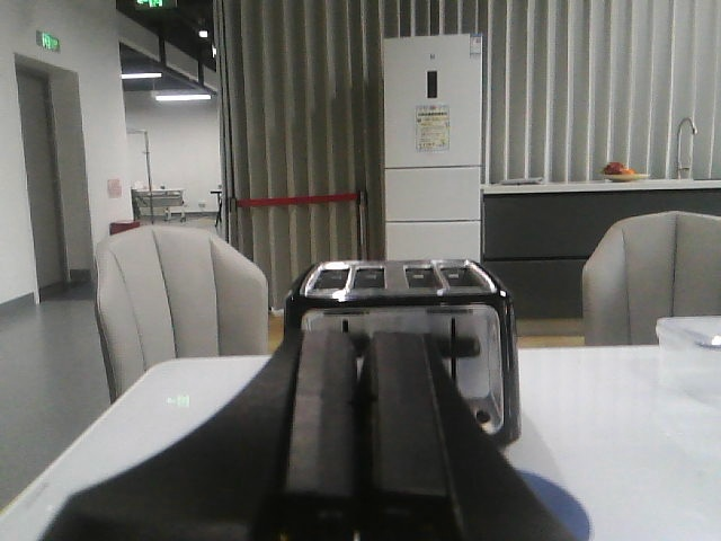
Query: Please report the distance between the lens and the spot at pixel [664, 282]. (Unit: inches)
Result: 65.7 in.
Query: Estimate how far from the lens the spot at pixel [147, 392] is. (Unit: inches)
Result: 31.2 in.
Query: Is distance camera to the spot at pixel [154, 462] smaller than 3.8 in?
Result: Yes.
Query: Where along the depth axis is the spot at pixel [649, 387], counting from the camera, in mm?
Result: 772 mm.
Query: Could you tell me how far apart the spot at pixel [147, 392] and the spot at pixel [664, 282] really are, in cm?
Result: 150.0 cm.
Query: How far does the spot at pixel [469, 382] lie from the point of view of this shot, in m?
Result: 0.587 m.
